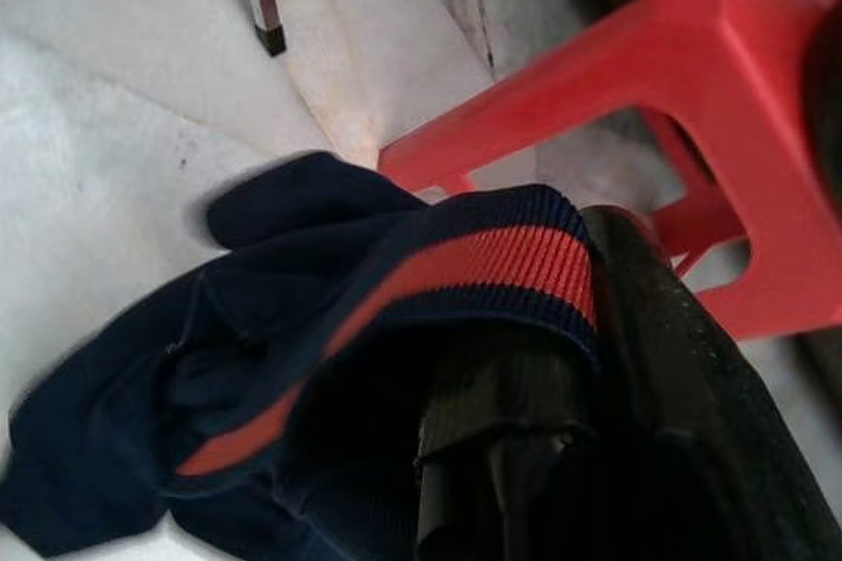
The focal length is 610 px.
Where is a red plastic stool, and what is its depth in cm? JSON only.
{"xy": [706, 51], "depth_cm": 39.2}
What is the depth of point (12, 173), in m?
0.560
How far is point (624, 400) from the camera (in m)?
0.057
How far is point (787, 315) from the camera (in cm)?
45.2
